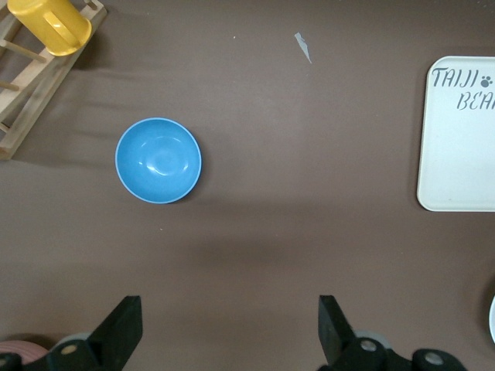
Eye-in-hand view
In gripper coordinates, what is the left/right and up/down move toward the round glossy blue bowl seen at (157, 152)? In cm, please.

It's 14.6 cm to the left and 9.3 cm up.

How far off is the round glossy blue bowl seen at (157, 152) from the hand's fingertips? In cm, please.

Estimated at 38.7 cm.

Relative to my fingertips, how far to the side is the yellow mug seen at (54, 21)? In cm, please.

Probably 24.4 cm to the left.

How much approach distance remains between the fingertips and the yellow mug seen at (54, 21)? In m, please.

0.246 m along the approach axis.

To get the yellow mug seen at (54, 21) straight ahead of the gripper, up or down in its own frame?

In the tool frame, pointing straight at the yellow mug seen at (54, 21) requires the gripper to move up.

